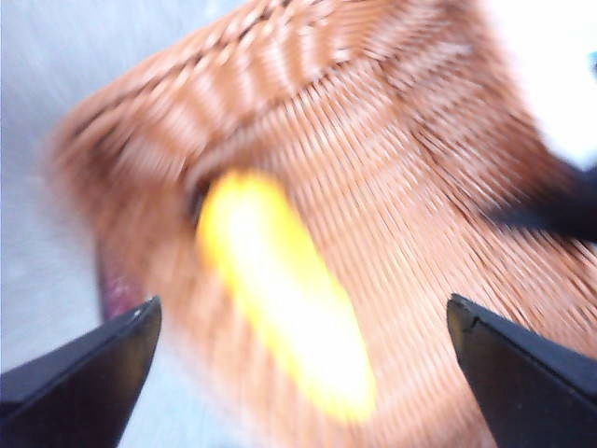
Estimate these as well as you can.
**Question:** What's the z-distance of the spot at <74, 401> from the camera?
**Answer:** Approx. 0.085 m.

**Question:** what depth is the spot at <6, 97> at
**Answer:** Approx. 0.306 m.

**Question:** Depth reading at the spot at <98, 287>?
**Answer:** Approx. 0.308 m.

